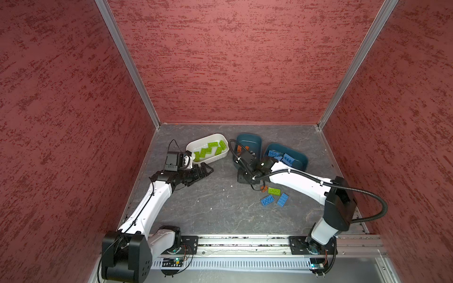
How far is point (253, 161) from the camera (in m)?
0.65
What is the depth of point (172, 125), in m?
1.24
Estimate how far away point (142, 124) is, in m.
1.08
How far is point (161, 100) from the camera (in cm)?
112.6
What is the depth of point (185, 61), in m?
0.93
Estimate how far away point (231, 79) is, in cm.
100.3
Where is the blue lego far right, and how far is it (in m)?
(283, 199), 0.875 m
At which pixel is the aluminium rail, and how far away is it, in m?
(209, 246), 0.765 m
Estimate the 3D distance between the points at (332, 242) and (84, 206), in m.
1.03
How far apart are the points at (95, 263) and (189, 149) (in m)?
0.64
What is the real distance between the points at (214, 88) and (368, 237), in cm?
109.7
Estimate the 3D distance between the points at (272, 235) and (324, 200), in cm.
42.5
